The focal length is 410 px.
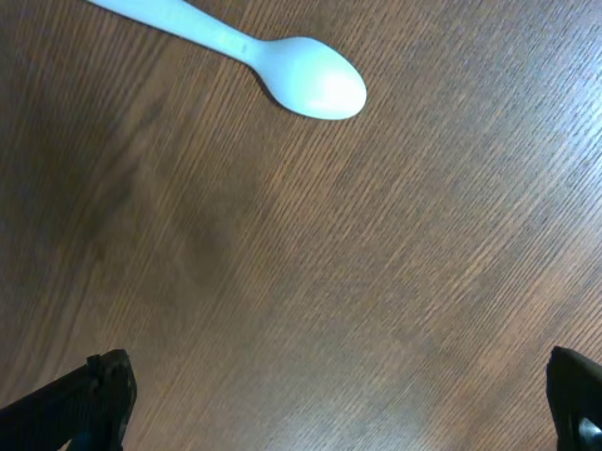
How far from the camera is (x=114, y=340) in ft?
0.881

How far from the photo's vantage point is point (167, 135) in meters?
0.221

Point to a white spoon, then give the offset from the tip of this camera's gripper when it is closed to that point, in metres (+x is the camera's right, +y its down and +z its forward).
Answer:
(306,78), offset (-0.004, -0.103, 0.096)

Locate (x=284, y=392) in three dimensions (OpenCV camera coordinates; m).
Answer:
(-0.010, 0.105, 0.257)

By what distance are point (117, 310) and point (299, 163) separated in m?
0.150

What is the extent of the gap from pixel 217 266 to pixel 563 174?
18.9 centimetres

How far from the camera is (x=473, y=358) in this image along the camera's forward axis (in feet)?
0.745

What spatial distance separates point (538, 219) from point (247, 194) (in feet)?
0.498

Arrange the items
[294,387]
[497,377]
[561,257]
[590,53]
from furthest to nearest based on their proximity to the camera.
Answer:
[294,387] → [497,377] → [561,257] → [590,53]

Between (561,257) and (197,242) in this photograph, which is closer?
(561,257)

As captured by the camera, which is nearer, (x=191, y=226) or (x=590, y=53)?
(x=590, y=53)

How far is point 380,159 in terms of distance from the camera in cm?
20.4

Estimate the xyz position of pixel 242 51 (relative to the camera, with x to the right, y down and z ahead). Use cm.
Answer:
(-2.8, -8.4, 19.8)

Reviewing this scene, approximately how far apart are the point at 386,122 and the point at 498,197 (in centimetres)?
6.8

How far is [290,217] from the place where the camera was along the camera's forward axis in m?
0.222

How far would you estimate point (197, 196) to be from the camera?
0.228 metres

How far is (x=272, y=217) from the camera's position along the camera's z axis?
22.4cm

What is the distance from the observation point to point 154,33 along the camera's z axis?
0.677 feet
